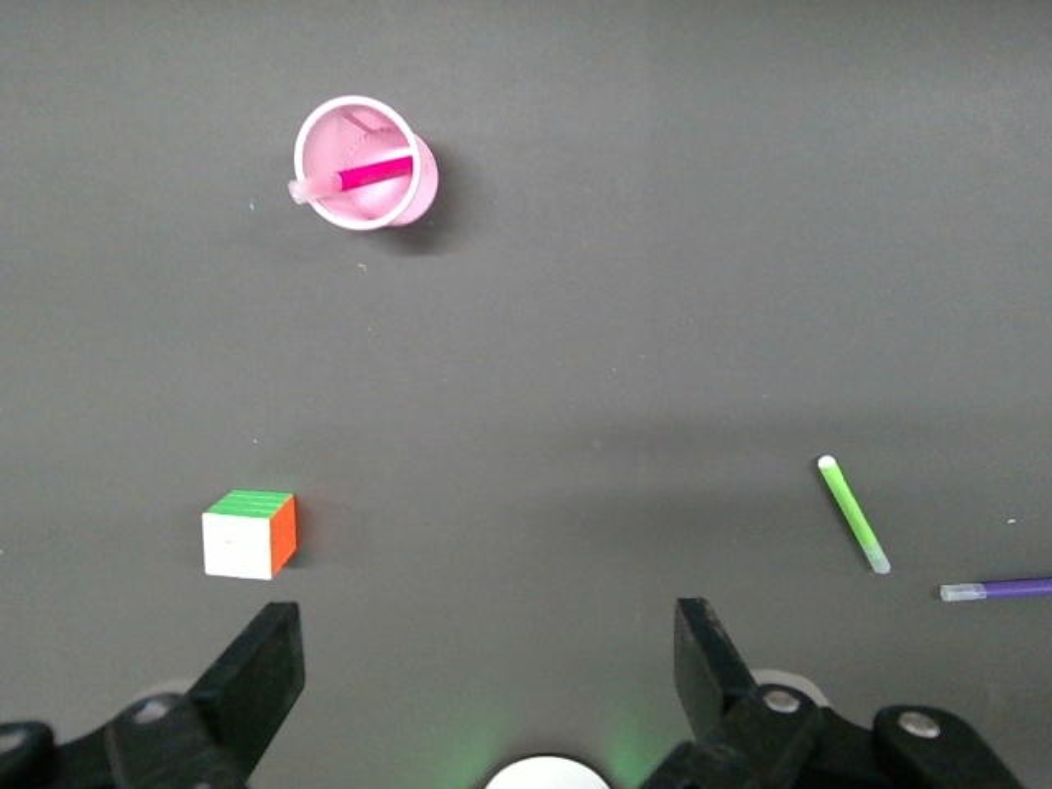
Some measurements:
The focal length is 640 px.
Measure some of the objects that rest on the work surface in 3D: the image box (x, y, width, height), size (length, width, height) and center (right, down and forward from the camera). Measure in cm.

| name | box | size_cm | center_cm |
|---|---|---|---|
| white green orange cube | [202, 490, 96, 90] | [6.7, 6.5, 6.0] | [-25.3, 12.6, 59.5] |

